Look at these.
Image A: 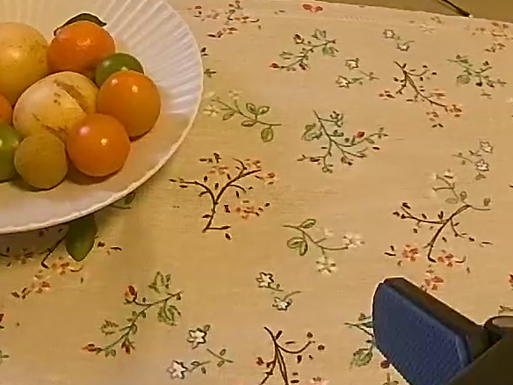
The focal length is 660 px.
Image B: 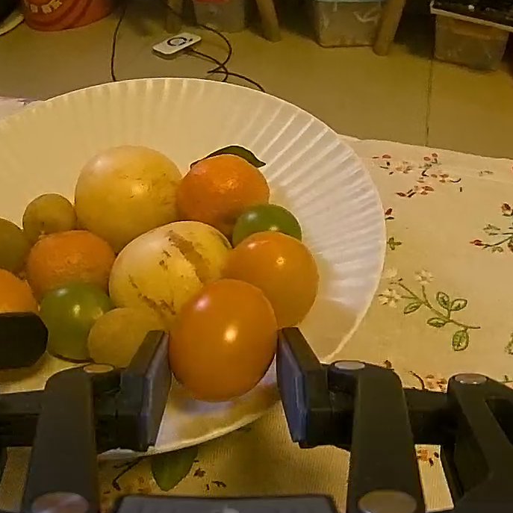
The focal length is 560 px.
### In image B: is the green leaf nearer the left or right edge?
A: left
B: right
A

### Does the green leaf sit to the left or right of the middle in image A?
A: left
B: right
A

